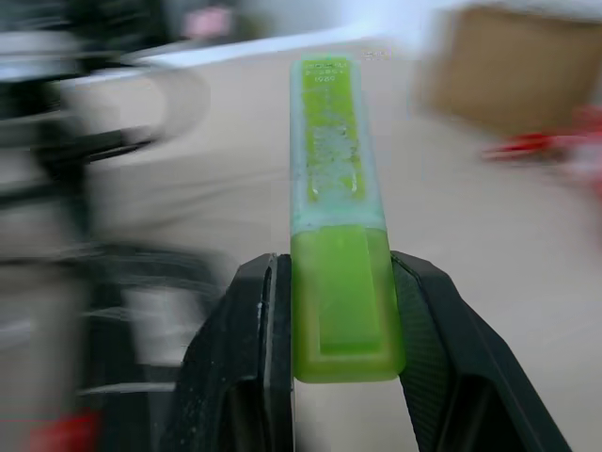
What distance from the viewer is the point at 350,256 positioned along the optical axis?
0.086 metres

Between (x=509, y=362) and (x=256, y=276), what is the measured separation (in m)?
0.051

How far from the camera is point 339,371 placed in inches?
2.93

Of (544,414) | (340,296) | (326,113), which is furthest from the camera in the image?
(326,113)

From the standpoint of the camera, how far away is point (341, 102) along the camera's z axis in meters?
0.121

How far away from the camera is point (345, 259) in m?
0.086

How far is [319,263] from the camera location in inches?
3.37

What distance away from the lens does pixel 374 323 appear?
7.7cm

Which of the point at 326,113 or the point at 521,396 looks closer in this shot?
the point at 521,396

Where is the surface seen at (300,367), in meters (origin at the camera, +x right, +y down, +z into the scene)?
(0.001, 0.029, 0.075)

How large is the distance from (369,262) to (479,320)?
0.085 ft

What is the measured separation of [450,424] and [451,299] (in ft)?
0.072

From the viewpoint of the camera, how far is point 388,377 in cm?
7.6

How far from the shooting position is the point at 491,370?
6.0 cm

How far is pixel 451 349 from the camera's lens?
0.062 m

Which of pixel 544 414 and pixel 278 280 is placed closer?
pixel 544 414

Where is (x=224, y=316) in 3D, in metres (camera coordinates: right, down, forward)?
(-0.014, 0.017, 0.070)

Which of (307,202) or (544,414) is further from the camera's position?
(307,202)

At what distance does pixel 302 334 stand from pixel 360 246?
25mm

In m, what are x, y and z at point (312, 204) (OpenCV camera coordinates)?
(0.004, -0.005, 0.096)

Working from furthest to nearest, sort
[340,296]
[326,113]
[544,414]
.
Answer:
[326,113]
[340,296]
[544,414]

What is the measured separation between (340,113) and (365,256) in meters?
0.053
